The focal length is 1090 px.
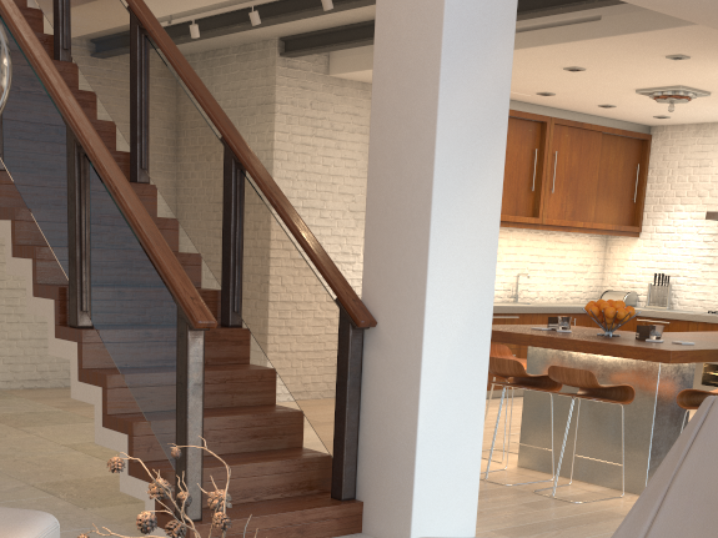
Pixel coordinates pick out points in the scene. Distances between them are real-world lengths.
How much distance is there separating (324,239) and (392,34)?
4.96 meters

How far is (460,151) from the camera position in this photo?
5.07 m

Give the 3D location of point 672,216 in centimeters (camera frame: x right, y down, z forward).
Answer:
(334, -53, 1210)

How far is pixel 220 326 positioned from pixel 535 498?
2066mm

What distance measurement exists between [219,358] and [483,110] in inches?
74.3

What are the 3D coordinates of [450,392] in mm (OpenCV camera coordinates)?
(427, 568, 5107)

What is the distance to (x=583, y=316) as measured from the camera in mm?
11606

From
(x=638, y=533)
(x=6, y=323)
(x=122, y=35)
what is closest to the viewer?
(x=638, y=533)

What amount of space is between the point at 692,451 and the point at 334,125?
723 cm

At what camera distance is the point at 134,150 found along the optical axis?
22.2 feet

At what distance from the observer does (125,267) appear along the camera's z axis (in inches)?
201

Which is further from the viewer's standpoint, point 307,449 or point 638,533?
point 307,449

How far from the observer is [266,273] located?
5.80 metres

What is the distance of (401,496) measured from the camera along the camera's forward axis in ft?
16.6

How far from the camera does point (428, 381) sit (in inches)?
197

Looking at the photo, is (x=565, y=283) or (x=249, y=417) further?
(x=565, y=283)

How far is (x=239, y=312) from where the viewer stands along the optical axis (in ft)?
19.7

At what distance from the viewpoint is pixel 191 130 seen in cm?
636

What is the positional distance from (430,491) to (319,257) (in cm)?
126

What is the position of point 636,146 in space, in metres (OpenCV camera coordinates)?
(2.97, -1.26, 12.33)

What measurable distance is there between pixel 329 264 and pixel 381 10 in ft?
3.73

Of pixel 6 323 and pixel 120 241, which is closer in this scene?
pixel 120 241

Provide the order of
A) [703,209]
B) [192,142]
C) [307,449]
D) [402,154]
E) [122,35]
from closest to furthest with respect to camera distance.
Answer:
[402,154] → [307,449] → [192,142] → [122,35] → [703,209]
